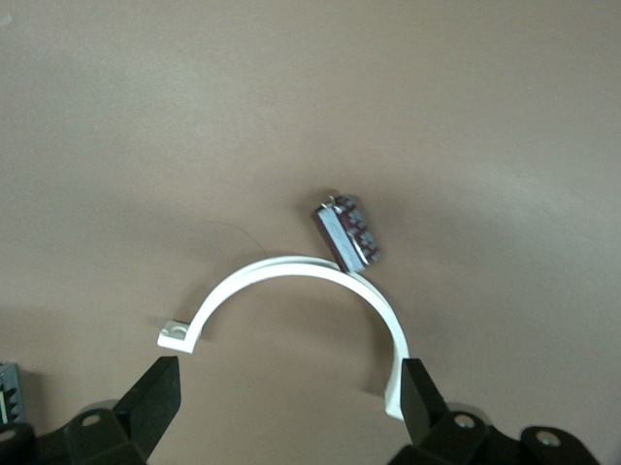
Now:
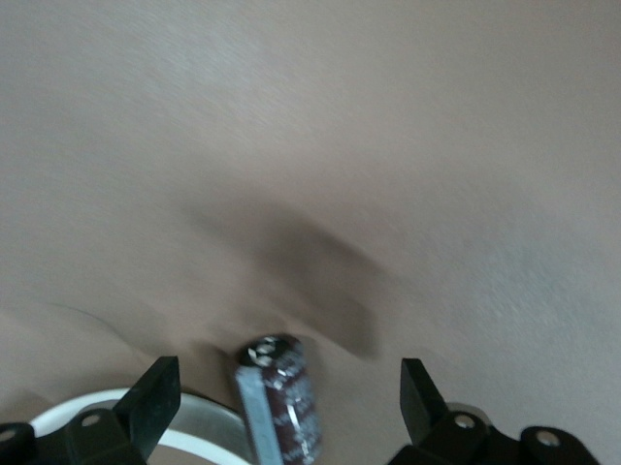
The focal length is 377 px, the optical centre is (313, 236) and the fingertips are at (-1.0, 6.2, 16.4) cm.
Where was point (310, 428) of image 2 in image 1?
[369, 239]
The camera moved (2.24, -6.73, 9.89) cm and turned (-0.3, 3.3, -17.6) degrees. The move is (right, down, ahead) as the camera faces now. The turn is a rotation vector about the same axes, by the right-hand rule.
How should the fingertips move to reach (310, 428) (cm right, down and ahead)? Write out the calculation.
Same point in image 1: (369, 239)
Lens distortion: small
With the camera's turn undone = (369, 239) rotated by (0.3, -3.3, 17.6) degrees = (344, 250)
Shift in y = 250 − 428 = -178 px
Pixels from centre = 250 − 236 = 14 px
Depth = (focal length × move down − pixels from centre × move ahead) / shift = (377 × (-6.73) − 14 × 9.89) / (-178) = (-2537.21 − 138.46) / (-178) = -2675.67 / (-178) = 15.0 cm
Right of the camera = (x − centre x) × depth / focal length = (310 − 313) × 15.0 / 377 = -0.1 cm
Down from the camera = (y − centre y) × depth / focal length = (428 − 236) × 15.0 / 377 = 7.6 cm
From the fingertips = (right, down, depth) − fingertips = (-0.1, 7.6, 15.0) − (-1.0, 6.2, 16.4) = (0.9, 1.4, -1.4) cm
Would closing now pinch that exact spot? maybe
